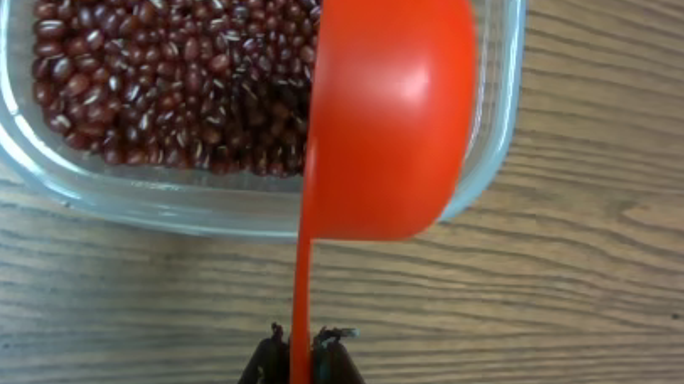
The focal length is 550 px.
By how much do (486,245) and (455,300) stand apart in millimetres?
31

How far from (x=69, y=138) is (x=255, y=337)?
0.11m

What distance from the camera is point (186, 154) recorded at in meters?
0.18

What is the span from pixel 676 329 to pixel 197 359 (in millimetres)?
270

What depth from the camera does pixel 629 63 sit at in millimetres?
295

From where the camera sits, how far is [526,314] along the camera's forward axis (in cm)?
28.2

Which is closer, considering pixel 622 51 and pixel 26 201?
pixel 26 201

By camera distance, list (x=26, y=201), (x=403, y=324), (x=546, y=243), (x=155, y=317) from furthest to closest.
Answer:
(x=546, y=243) → (x=403, y=324) → (x=155, y=317) → (x=26, y=201)

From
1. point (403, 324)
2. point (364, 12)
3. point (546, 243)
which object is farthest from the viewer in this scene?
point (546, 243)

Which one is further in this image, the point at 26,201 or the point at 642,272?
the point at 642,272

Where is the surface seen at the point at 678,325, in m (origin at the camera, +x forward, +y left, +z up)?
(0.325, -0.192, -0.076)

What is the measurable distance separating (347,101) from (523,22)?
10.3cm

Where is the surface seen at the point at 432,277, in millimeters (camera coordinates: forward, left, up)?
(259, -42, -39)

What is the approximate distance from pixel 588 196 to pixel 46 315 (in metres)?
0.26

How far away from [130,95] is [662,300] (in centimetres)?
30.3

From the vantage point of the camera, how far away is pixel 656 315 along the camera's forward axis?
31.8cm

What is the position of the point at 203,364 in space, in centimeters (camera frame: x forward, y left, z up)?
(22.2, 5.7, -7.0)

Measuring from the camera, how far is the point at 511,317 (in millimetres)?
279

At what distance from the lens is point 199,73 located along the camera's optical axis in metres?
0.19

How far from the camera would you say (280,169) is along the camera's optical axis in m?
0.20

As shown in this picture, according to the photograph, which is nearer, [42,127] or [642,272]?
[42,127]

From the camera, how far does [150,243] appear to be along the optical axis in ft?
0.69

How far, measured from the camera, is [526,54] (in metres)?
0.27
